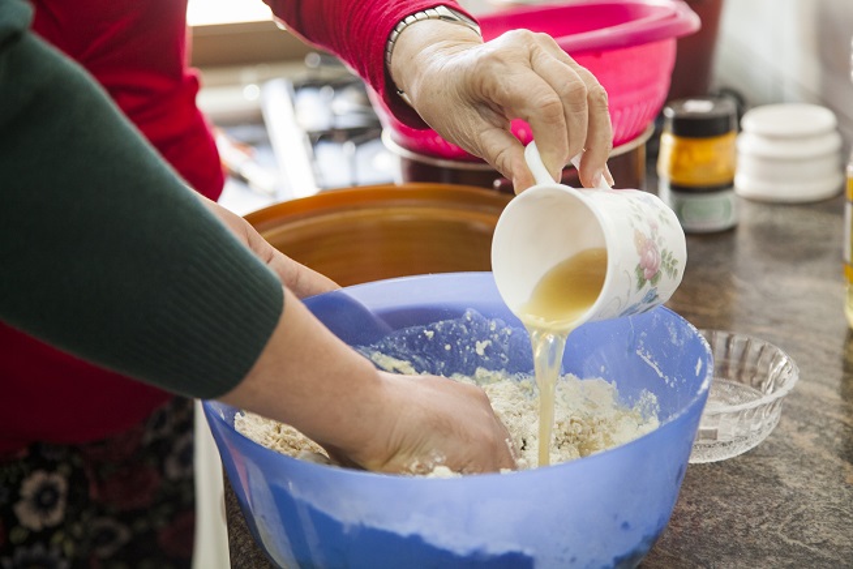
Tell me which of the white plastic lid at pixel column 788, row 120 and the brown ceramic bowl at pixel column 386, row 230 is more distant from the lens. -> white plastic lid
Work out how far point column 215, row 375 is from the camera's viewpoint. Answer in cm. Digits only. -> 67.8
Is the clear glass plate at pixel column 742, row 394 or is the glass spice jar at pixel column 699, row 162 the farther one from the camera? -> glass spice jar
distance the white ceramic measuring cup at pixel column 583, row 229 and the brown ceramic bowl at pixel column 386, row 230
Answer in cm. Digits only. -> 24.2
